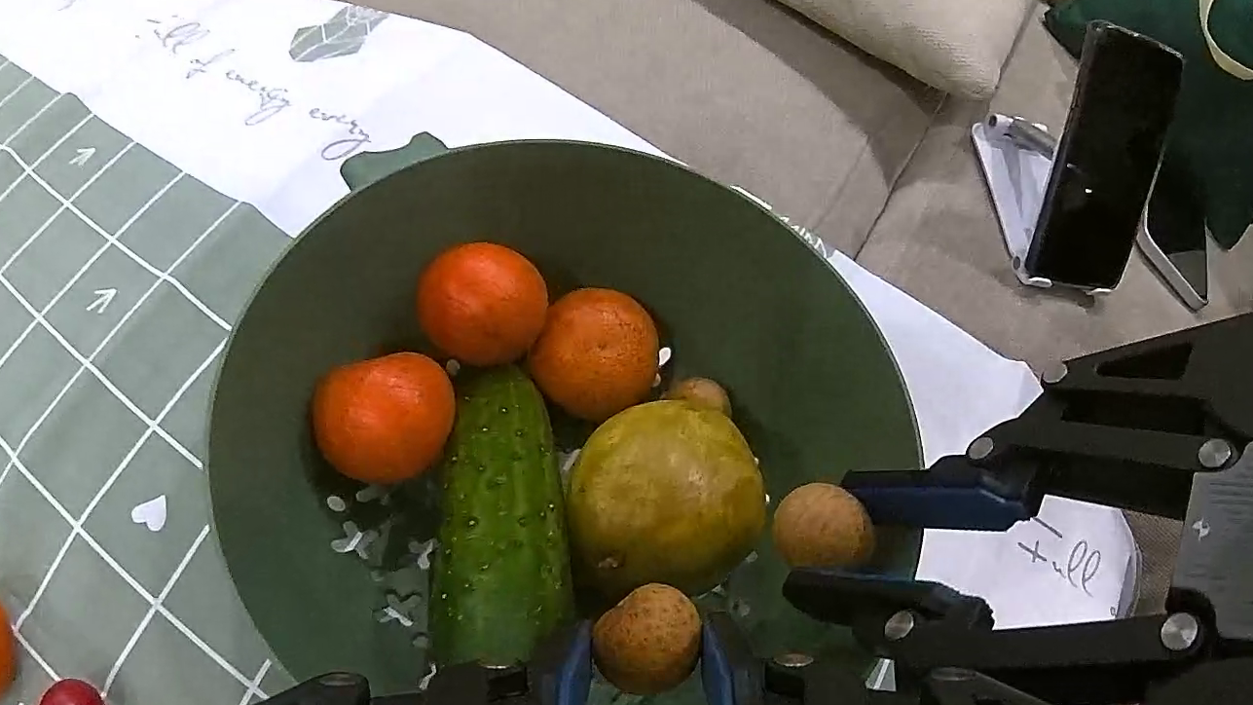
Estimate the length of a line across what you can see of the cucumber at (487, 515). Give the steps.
Real size ~ 3.4 cm
Edge pixels: (442, 515), (565, 515)
Apparent size = 565 - 442 = 123 px
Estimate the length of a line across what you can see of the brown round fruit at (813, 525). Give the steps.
Real size ~ 2.6 cm
Edge pixels: (773, 525), (872, 525)
Apparent size = 872 - 773 = 99 px
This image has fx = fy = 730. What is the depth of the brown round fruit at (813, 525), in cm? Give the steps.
Distance from the camera = focal length * real size / apparent size = 730 * 2.6 / 99 = 19.2 cm
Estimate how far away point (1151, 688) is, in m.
0.096
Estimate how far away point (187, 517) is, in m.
0.215
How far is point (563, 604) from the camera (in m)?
0.178
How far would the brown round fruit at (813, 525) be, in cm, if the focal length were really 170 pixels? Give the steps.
Distance from the camera = focal length * real size / apparent size = 170 * 2.6 / 99 = 4.5 cm
